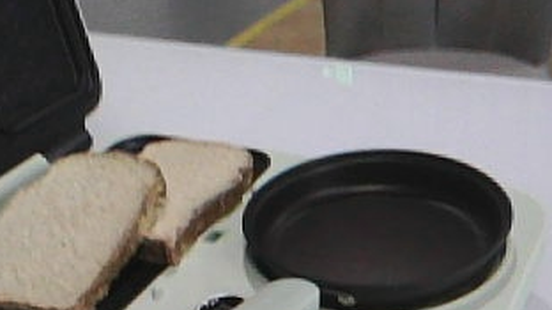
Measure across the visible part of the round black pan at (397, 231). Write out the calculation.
Actual size: about 15.7 cm
Edges: (245, 231), (508, 231)
Apparent size = 508 - 245 = 263 px
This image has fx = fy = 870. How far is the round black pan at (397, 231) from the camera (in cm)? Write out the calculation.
Depth = focal length * actual size / apparent size = 870 * 15.7 / 263 = 51.9 cm
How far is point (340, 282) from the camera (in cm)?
47.5
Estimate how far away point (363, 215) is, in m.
0.574
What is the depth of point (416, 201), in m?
0.584
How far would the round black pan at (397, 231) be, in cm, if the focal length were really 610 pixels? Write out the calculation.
Depth = focal length * actual size / apparent size = 610 * 15.7 / 263 = 36.4 cm
